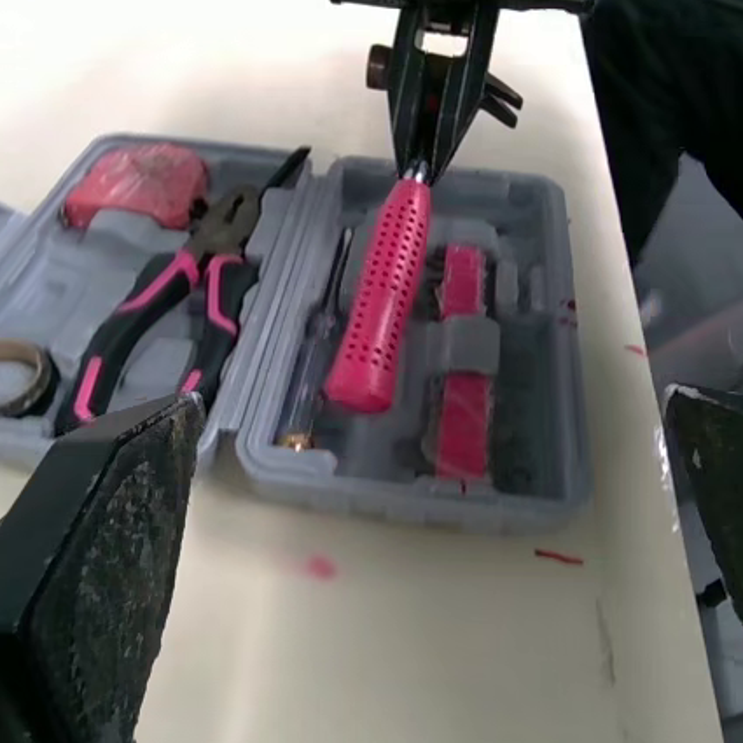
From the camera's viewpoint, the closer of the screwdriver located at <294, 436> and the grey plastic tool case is the screwdriver.
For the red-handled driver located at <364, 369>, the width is 2cm.
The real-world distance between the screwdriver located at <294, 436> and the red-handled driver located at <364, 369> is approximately 4cm.
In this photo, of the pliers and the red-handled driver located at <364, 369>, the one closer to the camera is the red-handled driver.
